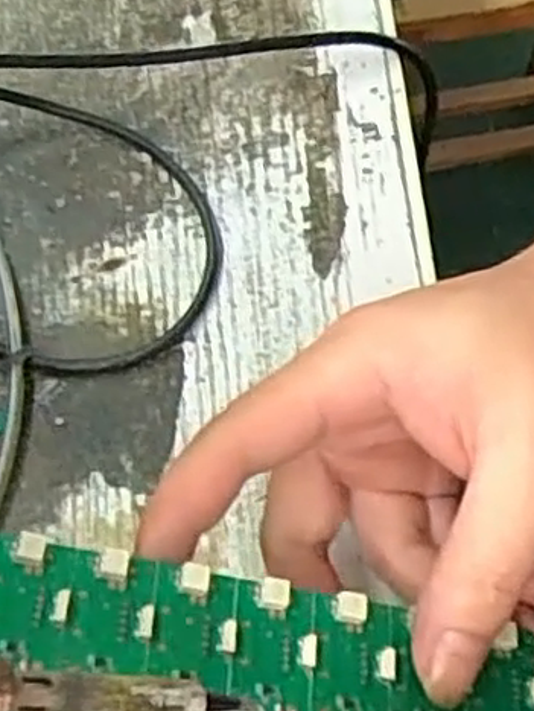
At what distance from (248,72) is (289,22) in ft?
0.097

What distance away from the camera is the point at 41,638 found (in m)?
0.226

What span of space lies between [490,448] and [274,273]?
5.06 inches

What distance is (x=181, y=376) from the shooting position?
33.5 cm

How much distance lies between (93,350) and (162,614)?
0.123 m

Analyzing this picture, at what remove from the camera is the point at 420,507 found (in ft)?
0.918

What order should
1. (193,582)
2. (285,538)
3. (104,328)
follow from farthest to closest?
1. (104,328)
2. (285,538)
3. (193,582)

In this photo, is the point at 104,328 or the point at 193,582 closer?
the point at 193,582

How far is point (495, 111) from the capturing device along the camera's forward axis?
109.0 centimetres

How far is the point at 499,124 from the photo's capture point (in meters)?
1.083

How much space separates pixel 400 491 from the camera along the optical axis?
279mm

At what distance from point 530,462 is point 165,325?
0.477 ft

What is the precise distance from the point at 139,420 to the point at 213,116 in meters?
0.124

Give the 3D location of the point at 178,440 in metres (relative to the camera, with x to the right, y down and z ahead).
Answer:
(-0.029, 0.028, 0.326)

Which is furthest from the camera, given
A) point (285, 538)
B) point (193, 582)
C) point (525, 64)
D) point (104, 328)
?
point (525, 64)

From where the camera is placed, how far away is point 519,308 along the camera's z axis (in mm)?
250

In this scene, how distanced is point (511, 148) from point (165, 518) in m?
0.913

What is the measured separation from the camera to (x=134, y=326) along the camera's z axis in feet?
1.124

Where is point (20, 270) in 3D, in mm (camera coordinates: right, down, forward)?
(-88, -31, 352)

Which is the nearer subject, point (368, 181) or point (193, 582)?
point (193, 582)

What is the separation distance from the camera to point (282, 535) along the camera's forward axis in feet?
0.884

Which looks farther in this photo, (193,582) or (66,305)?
(66,305)

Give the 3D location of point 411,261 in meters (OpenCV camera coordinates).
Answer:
(0.050, -0.033, 0.350)
